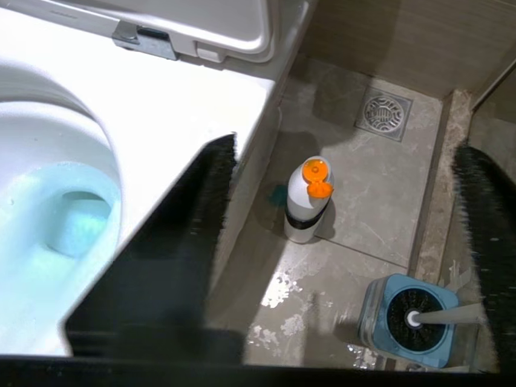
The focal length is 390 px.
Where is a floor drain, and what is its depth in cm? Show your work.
Pixel: (384, 113)
Opposite edges: (361, 107), (407, 121)
Size in pixels = sqrt((407 - 361)^2 + (121 - 107)^2) = 48 px
Real size: about 10.0 cm
Depth = focal length * real size / size in pixels = 390 * 10.0 / 48 = 81.2 cm
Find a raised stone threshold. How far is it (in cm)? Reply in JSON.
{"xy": [434, 206], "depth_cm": 70.2}
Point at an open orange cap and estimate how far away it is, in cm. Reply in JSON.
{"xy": [316, 170], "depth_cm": 47.4}
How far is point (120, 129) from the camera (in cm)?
31.9
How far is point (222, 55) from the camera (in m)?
0.325
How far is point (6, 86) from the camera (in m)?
0.356
